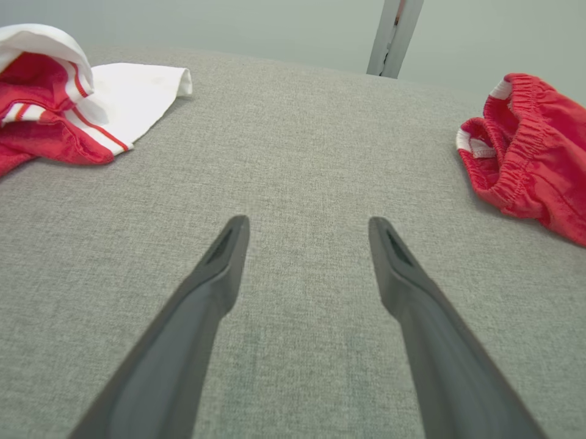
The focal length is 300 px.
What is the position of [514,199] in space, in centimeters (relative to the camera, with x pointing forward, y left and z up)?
(19.4, -14.9, 1.4)

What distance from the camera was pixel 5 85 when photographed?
18.3cm

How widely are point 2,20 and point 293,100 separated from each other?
2.570 feet

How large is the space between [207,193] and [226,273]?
0.406ft

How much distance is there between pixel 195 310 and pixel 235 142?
18.4 centimetres

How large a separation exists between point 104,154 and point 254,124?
115mm

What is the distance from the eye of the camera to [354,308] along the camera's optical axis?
15.7 cm

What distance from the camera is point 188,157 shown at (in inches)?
8.51

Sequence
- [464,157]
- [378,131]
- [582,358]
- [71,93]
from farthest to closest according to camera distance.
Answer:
1. [378,131]
2. [464,157]
3. [71,93]
4. [582,358]

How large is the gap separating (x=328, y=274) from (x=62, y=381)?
132 millimetres

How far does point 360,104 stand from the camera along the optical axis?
0.30 meters

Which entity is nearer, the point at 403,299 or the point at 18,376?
the point at 403,299

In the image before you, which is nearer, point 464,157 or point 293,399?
point 293,399

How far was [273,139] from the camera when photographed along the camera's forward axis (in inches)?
9.50

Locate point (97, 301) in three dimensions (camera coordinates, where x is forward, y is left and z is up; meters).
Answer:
(0.147, 0.096, -0.040)

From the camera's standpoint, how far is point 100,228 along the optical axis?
171mm

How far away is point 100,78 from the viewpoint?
0.825 ft

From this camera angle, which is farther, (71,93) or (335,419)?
(71,93)

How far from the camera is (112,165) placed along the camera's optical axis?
20.3 centimetres

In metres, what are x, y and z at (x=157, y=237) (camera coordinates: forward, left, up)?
(0.171, 0.077, -0.010)

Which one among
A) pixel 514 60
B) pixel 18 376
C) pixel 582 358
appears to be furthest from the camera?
pixel 514 60

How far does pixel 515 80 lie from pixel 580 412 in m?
0.21

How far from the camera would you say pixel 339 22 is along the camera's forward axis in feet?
1.98
